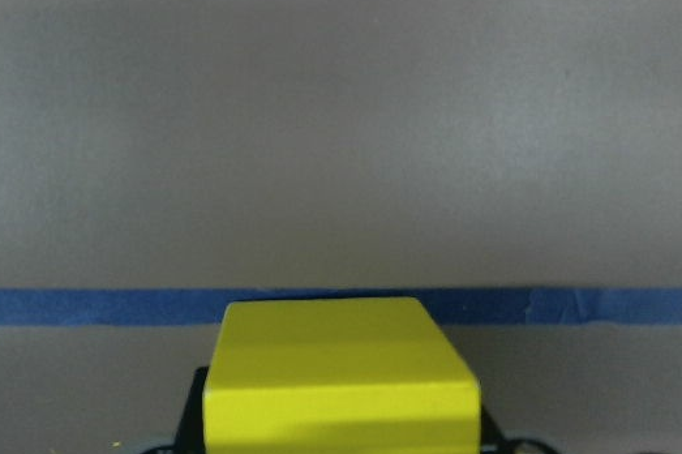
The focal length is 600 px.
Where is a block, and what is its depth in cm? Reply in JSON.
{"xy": [348, 394], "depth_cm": 11.2}
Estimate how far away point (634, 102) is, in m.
0.156
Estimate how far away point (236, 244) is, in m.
0.159
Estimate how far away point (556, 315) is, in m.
0.161
